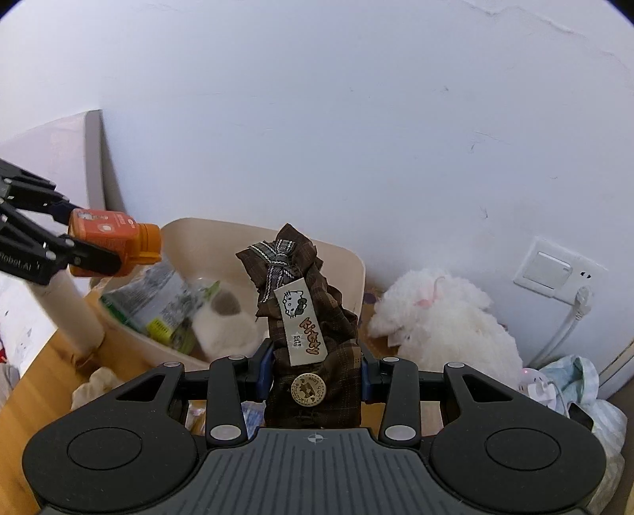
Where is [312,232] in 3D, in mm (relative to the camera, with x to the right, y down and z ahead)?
(-2, -62, 437)

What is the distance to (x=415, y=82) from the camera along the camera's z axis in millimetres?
261

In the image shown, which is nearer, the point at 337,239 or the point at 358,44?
the point at 358,44

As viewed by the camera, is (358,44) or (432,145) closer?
(358,44)

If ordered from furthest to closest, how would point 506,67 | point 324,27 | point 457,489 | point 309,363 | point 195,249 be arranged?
1. point 195,249
2. point 324,27
3. point 506,67
4. point 309,363
5. point 457,489

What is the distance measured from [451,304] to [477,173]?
0.162m

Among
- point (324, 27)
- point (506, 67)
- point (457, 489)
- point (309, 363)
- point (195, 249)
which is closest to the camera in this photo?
point (457, 489)

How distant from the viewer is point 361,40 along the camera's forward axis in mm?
247

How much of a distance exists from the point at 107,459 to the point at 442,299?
34.1 centimetres

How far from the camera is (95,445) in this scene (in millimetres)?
41

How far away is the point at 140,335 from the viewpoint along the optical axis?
25.1 centimetres

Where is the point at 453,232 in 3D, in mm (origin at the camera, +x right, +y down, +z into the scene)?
(187, -56, 360)

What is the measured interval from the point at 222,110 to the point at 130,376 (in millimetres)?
388

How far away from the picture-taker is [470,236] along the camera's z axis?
1.161 ft

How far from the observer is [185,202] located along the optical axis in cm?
48.1

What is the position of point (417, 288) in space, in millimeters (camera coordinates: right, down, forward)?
(131, 18, 354)

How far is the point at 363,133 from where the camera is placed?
0.321 m

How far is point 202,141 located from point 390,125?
0.276 m

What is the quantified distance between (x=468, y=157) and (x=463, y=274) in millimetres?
175

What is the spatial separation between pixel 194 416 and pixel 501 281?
1.495 ft

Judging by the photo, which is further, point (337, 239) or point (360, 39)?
point (337, 239)

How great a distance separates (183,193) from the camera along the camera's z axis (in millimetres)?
470

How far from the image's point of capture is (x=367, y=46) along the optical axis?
250 mm
